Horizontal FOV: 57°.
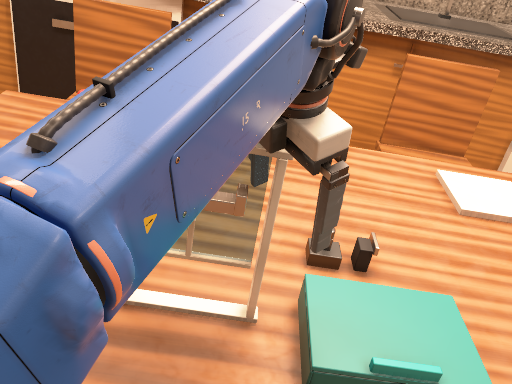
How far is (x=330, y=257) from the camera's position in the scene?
0.850 metres

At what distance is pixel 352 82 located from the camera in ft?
8.822

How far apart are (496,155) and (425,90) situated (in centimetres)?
111.3

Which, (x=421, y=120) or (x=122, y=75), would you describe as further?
(x=421, y=120)

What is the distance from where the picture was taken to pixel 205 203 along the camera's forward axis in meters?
0.303

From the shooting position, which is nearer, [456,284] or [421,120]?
[456,284]

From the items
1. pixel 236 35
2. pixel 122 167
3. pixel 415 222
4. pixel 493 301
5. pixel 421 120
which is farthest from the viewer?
pixel 421 120

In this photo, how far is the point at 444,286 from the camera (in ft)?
2.866

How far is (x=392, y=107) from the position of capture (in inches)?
82.88

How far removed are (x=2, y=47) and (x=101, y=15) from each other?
1065 millimetres

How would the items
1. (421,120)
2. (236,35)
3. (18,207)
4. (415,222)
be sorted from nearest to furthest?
(18,207) < (236,35) < (415,222) < (421,120)

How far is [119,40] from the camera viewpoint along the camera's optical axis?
2006 millimetres

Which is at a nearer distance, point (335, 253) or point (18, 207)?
point (18, 207)

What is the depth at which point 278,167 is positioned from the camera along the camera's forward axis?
585mm

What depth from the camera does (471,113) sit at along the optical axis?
210.4cm

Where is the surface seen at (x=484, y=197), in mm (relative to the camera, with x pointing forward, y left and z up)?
(1177, -566, -14)

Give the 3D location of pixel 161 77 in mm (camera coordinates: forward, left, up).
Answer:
(270, 54, 65)

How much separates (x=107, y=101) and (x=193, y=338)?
49.7 cm

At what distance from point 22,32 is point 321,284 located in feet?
8.199

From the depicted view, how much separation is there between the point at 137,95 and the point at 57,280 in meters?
0.112

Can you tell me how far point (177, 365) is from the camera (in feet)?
2.080

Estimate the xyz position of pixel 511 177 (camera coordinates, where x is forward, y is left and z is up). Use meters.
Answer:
(1.357, -0.730, 0.041)

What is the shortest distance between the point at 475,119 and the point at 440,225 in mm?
1263
